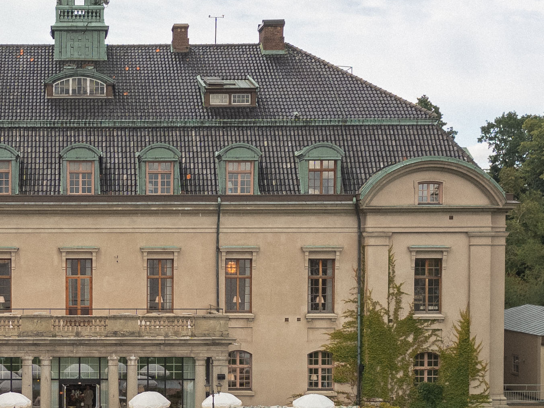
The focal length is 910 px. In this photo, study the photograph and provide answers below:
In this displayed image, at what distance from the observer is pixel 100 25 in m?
39.9

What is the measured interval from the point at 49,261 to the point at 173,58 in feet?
38.2

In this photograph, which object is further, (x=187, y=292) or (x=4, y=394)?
(x=187, y=292)

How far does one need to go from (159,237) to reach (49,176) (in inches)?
194

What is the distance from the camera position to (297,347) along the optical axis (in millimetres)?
35833

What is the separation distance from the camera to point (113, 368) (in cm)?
3217

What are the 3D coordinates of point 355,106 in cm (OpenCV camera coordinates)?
(320, -394, 3935)

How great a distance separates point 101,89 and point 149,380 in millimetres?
12608

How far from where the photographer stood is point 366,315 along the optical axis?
118 ft

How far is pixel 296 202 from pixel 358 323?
204 inches

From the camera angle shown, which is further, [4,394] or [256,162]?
[256,162]

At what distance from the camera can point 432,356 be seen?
120 feet

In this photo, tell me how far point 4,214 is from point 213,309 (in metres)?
8.84

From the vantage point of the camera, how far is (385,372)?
35719mm

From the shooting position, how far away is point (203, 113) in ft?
124

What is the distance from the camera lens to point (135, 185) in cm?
3537

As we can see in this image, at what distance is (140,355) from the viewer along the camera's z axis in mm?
32634

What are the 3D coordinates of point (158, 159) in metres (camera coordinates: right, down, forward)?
(-4.43, -1.74, 35.58)

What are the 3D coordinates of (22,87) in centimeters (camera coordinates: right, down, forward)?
(-1049, -500, 3778)

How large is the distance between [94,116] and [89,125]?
889mm
